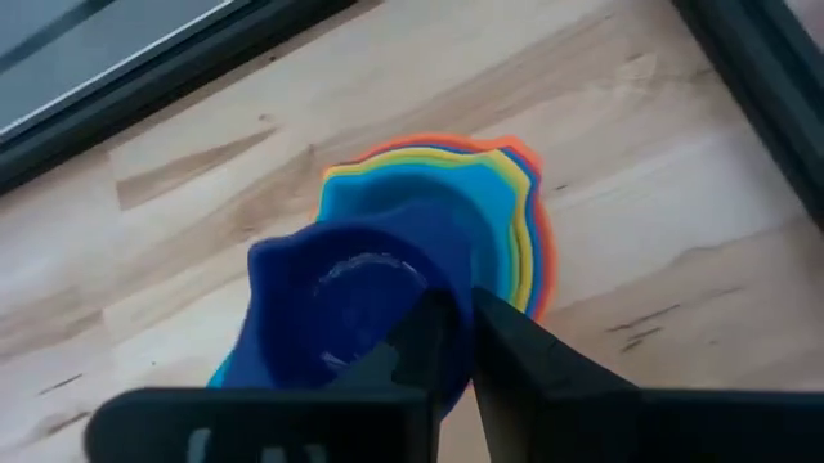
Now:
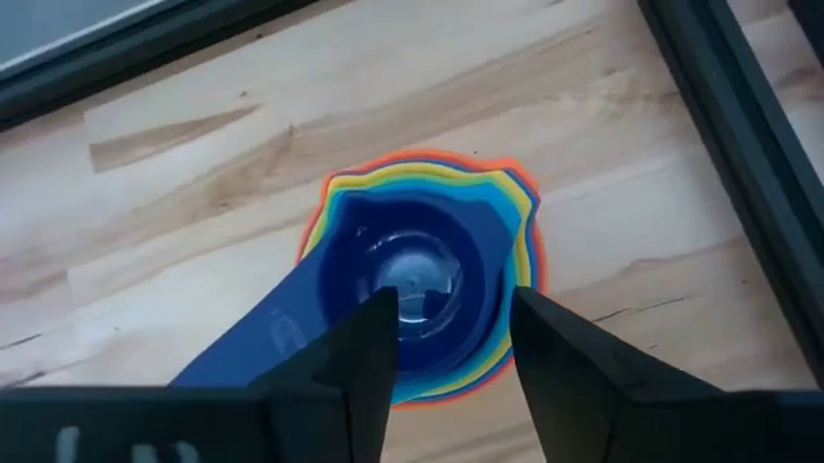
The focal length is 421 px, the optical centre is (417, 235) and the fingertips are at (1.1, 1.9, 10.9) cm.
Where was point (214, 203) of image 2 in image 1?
[240, 229]
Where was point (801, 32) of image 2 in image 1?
out of view
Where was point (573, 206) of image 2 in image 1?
[607, 200]
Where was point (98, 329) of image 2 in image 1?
[136, 365]
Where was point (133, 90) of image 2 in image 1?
[155, 124]
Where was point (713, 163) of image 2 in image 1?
[761, 140]
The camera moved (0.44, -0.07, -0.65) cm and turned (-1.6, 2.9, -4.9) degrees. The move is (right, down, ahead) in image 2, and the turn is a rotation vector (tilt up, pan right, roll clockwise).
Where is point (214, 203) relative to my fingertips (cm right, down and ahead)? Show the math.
Match in image 1: (240, 229)
Lens distortion: small
With the camera's turn undone = (240, 229) rotated by (1.6, -2.9, 4.9) degrees = (216, 201)
Disparity in x = 216 - 214 = 2 px, too small to triangulate
Depth: about 22.3 cm
Right of the camera = (x - centre x) * depth / focal length = (214 - 417) * 22.3 / 421 = -10.8 cm
Down from the camera = (y - centre y) * depth / focal length = (203 - 235) * 22.3 / 421 = -1.7 cm
Offset = (right, down, depth) - fingertips = (-10.8, -1.7, 22.3) - (1.1, 1.9, 10.9) = (-11.9, -3.6, 11.4) cm
Between the fingers? no
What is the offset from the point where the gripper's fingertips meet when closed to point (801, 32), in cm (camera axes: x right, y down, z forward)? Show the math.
Match in image 1: out of view, so can't triangulate
Depth: about 18.7 cm
Right of the camera: about 17.2 cm
Down from the camera: about -9.1 cm
Offset = (right, down, depth) - fingertips = (17.2, -9.1, 18.7) - (1.1, 1.9, 10.9) = (16.1, -11.0, 7.8) cm
Between the fingers? no
